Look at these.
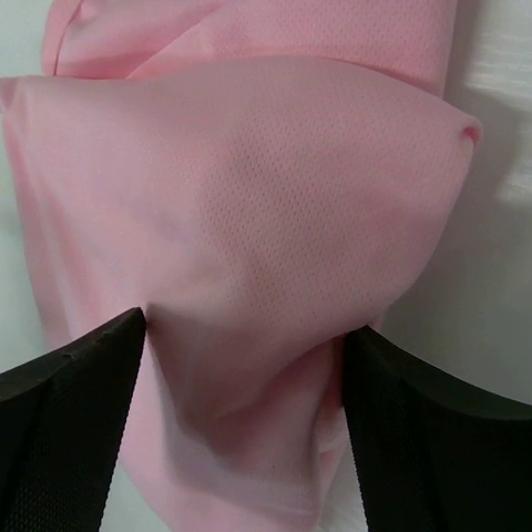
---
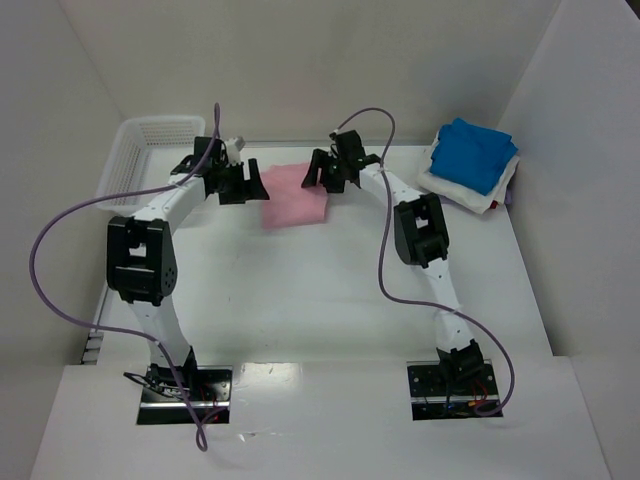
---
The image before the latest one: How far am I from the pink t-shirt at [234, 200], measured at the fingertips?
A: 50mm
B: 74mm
A: 50mm

